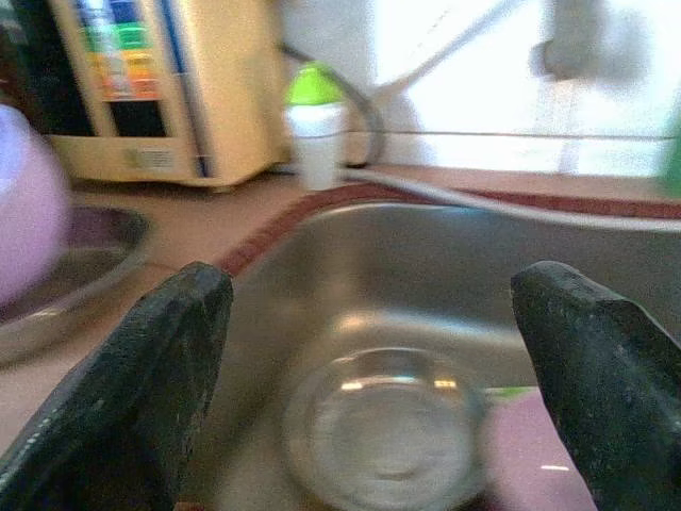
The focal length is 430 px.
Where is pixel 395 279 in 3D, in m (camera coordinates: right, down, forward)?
(0.055, 0.028, 0.422)

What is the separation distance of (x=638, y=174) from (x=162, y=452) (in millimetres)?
459

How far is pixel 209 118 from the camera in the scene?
361 mm

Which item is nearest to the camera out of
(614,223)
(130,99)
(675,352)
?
(675,352)

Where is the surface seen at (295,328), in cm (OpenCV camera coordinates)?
(-3.9, 6.9, 38.4)

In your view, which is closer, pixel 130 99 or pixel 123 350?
pixel 123 350

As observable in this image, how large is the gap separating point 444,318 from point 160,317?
1.231ft

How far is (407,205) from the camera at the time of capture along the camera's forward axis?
0.401m

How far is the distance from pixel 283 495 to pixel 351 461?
55 millimetres

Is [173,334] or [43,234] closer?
[173,334]

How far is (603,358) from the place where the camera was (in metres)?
0.068

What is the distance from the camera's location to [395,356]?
1.248ft

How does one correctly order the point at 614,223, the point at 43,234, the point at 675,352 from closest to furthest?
the point at 675,352 → the point at 43,234 → the point at 614,223

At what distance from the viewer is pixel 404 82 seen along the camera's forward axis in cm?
43.8

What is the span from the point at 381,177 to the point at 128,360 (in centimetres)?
37.3

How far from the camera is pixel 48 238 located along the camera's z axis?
0.246 metres

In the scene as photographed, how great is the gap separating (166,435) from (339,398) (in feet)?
1.020

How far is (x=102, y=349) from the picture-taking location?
0.209ft

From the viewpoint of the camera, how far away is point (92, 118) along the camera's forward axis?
39.8 cm

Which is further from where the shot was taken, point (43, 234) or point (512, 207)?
point (512, 207)

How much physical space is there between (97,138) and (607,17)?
46.3cm

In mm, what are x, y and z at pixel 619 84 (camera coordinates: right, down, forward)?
(246, -145, 373)

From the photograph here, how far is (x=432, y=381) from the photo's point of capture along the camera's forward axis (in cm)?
35.4
